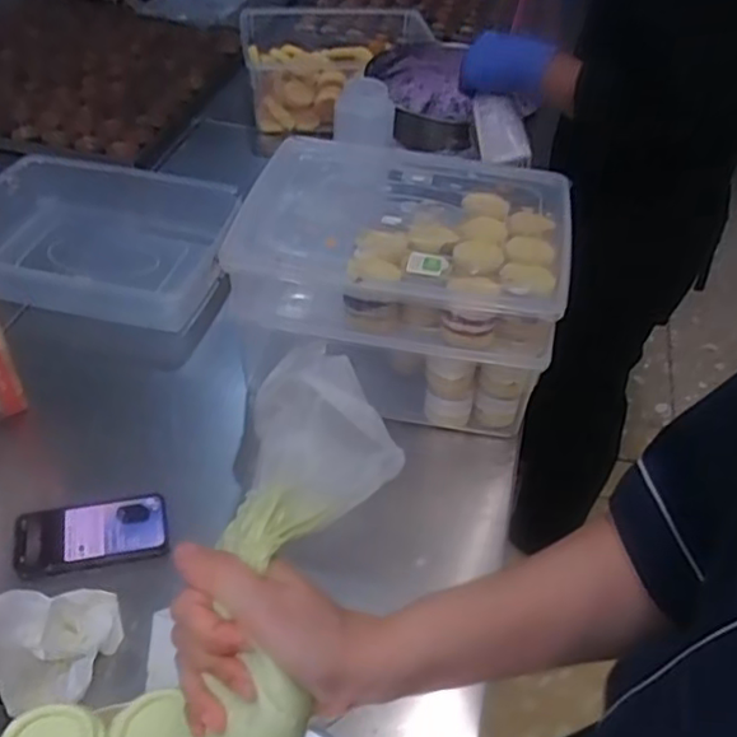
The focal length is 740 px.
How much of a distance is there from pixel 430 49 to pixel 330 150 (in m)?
0.502

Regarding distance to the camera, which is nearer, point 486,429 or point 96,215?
point 486,429

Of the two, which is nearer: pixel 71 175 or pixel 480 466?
pixel 480 466

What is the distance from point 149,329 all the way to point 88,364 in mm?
115

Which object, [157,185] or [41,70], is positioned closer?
[157,185]

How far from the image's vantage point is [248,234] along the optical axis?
0.806 m

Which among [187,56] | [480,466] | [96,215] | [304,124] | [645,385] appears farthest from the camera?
[645,385]

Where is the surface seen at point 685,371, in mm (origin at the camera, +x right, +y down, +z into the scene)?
(875, 13, 2054)

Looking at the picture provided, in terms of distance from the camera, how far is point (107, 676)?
2.019 feet

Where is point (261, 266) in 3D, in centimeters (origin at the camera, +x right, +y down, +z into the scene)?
(-11.0, -10.2, 77.8)

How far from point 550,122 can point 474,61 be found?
0.875ft

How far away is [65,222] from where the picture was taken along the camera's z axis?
3.654ft

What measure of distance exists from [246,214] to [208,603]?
0.582 metres

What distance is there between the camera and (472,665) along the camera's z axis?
1.140ft

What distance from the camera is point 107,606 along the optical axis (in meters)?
0.656

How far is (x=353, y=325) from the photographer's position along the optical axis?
78.0 cm

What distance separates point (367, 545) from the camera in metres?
0.724

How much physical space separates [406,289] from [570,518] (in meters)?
1.117

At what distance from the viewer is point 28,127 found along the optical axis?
1.291 metres

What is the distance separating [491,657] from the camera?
1.145ft

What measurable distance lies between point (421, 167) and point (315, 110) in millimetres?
558

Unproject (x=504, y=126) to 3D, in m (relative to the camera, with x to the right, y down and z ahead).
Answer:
(0.171, -0.298, 0.968)

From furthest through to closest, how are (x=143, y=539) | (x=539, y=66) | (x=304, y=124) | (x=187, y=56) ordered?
(x=187, y=56)
(x=304, y=124)
(x=539, y=66)
(x=143, y=539)
